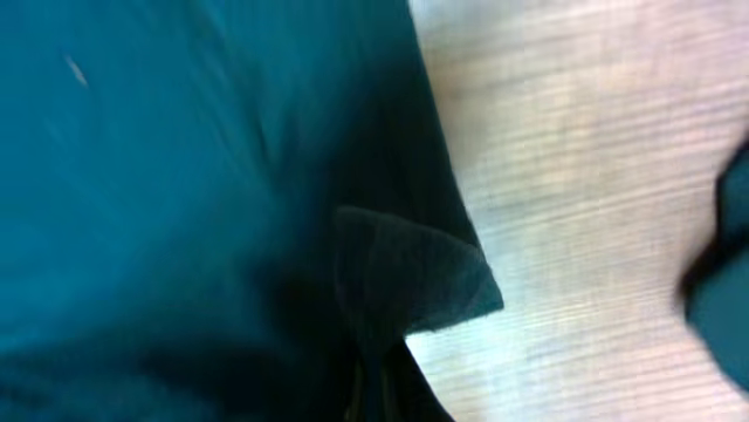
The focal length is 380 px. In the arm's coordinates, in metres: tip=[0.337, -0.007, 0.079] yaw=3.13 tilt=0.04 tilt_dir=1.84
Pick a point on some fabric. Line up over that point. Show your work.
Fabric: pixel (716, 280)
Spot straight below the gripper: (370, 203)
Gap right in the image: about 0.158 m
Gap up in the image: about -0.031 m
Image right, in the arm's axes = (cos(yaw), sin(yaw)) = (cos(3.13), sin(3.13)) = (-1.000, 0.012)
Image up, in the arm's axes = (-sin(yaw), cos(yaw)) = (-0.012, -1.000)
Move = gap right * image right + gap up * image up = 0.158 * (-1.000, 0.012) + (-0.031) * (-0.012, -1.000) = (-0.158, 0.033) m
Goal = tip + move = (0.337, -0.007) + (-0.158, 0.033) = (0.179, 0.026) m
Distance to move = sqrt((-0.158)^2 + 0.033^2) = 0.161 m
Lined up before the move (within 0.02 m)? 0.161 >= 0.02, so no
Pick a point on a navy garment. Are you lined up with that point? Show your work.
Navy garment: pixel (238, 239)
Spot straight below the gripper: (370, 203)
Gap right in the image: about -0.062 m
Gap up in the image: about -0.018 m
Image right, in the arm's axes = (cos(yaw), sin(yaw)) = (cos(3.13), sin(3.13)) = (-1.000, 0.012)
Image up, in the arm's axes = (-sin(yaw), cos(yaw)) = (-0.012, -1.000)
Move = gap right * image right + gap up * image up = -0.062 * (-1.000, 0.012) + (-0.018) * (-0.012, -1.000) = (0.062, 0.017) m
Goal = tip + move = (0.337, -0.007) + (0.062, 0.017) = (0.399, 0.010) m
Distance to move = sqrt(0.062^2 + 0.017^2) = 0.064 m
Lined up (within 0.02 m)? 0.064 >= 0.02, so no
